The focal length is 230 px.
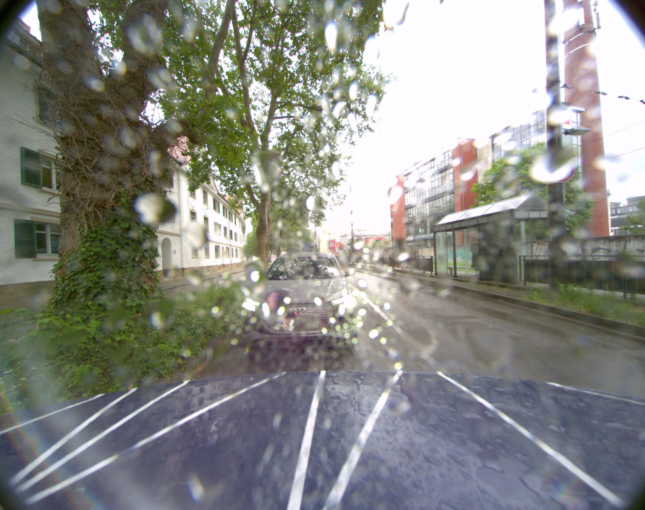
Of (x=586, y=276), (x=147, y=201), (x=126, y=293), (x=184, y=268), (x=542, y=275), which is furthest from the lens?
(x=184, y=268)

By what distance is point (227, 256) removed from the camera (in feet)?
113

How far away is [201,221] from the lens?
79.0 feet

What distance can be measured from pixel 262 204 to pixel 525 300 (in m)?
10.2

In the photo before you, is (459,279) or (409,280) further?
(409,280)

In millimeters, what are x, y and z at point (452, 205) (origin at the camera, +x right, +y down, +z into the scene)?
(21258, -8594, 37366)

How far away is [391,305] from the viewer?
713 centimetres

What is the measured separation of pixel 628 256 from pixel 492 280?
30.2 ft

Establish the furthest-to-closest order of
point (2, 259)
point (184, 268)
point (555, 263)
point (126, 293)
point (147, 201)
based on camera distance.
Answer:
point (184, 268), point (555, 263), point (2, 259), point (147, 201), point (126, 293)

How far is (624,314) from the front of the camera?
4.63m

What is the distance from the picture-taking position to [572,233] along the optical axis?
22.0 m

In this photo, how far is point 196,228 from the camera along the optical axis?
22.7 metres

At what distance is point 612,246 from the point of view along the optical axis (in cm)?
1173

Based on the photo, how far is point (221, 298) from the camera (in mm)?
6870

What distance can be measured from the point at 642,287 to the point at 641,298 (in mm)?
247

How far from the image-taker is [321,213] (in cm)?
1949

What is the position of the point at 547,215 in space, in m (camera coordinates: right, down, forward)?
(24.25, -4.57, 24.51)

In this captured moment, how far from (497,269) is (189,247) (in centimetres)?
2282

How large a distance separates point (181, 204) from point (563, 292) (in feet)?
79.0

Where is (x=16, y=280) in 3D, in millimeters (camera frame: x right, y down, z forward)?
(-11933, 895, 8788)

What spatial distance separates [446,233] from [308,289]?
34.3 feet

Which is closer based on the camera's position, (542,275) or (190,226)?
(542,275)
